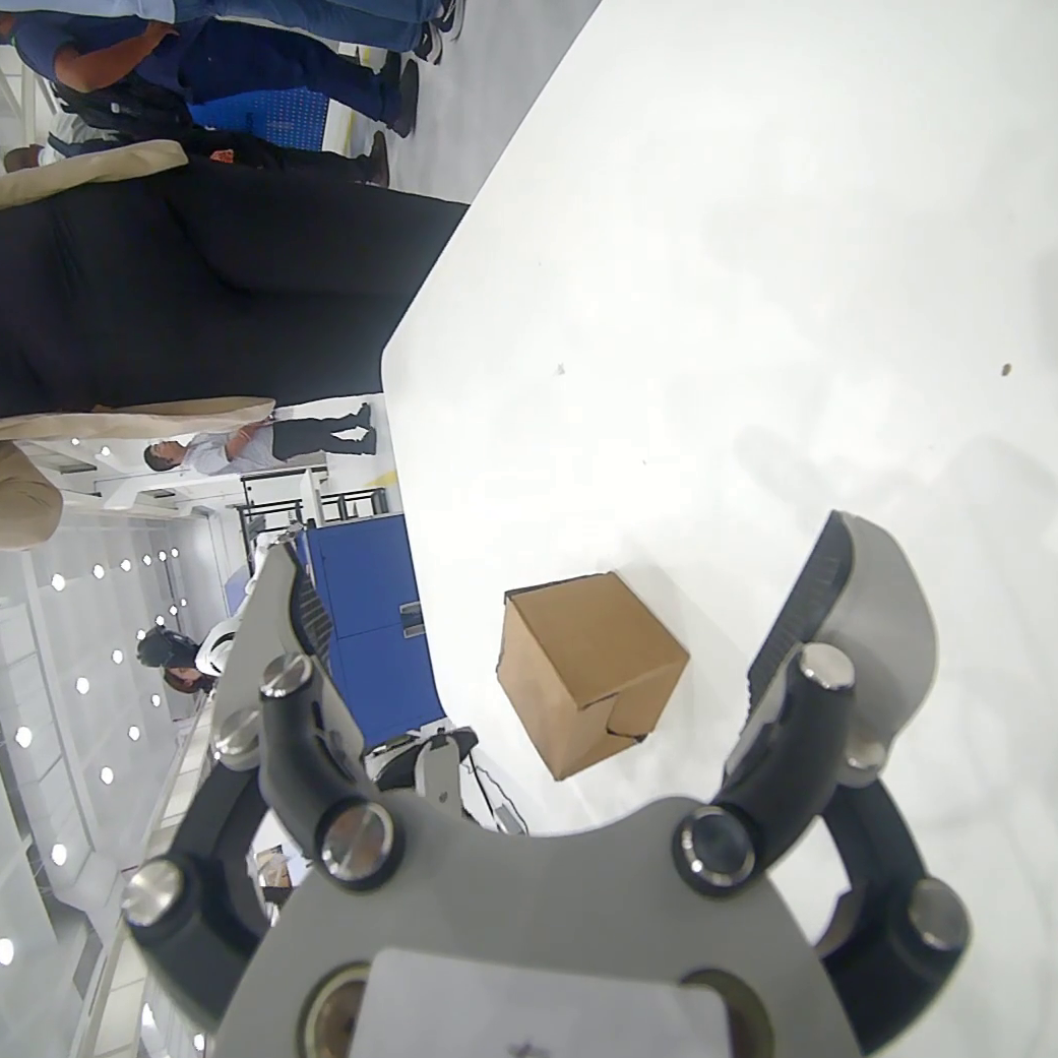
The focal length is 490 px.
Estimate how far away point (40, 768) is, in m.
3.84
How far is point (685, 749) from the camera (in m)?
0.30
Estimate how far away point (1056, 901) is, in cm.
14.8
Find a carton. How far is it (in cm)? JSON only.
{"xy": [587, 666], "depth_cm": 26.4}
